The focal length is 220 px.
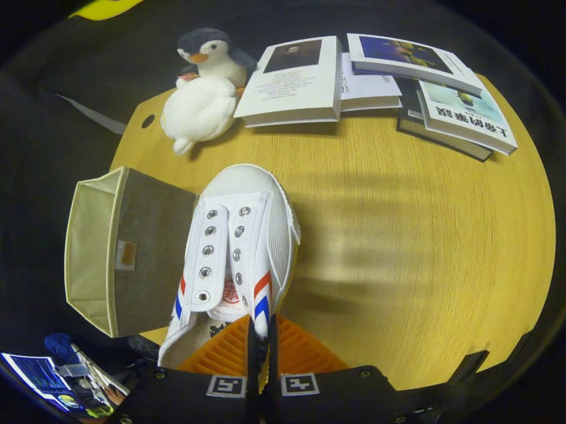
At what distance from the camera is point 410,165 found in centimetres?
30.2

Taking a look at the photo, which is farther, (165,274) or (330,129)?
(330,129)

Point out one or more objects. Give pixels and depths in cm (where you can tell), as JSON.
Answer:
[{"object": "lit screen", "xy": [39, 378]}, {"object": "plush penguin", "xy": [205, 89], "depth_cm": 33.3}, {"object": "white shoe", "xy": [235, 249], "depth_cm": 14.7}, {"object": "fabric box", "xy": [121, 251], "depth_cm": 22.5}, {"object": "wooden counter", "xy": [419, 249], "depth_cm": 27.0}]

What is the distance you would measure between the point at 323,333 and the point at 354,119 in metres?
0.402

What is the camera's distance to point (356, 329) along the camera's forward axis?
10.41 inches

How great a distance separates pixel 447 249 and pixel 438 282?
5.5 cm

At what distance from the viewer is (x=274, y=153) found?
37.8 centimetres

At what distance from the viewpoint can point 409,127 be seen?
293 millimetres

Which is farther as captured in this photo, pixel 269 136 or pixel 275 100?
pixel 269 136

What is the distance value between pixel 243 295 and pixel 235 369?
2.56 inches

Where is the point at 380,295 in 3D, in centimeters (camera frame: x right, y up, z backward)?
(13.9, -13.0, -27.0)

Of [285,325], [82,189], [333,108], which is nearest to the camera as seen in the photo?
[285,325]

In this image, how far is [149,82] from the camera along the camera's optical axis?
569 millimetres

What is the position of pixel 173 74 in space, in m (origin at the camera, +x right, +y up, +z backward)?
(-0.348, 0.548, -0.545)

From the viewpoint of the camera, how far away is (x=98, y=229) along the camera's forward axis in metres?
0.340

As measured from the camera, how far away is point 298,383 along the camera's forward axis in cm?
5.7

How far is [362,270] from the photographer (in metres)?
0.287

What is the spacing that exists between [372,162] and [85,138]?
1.154 metres
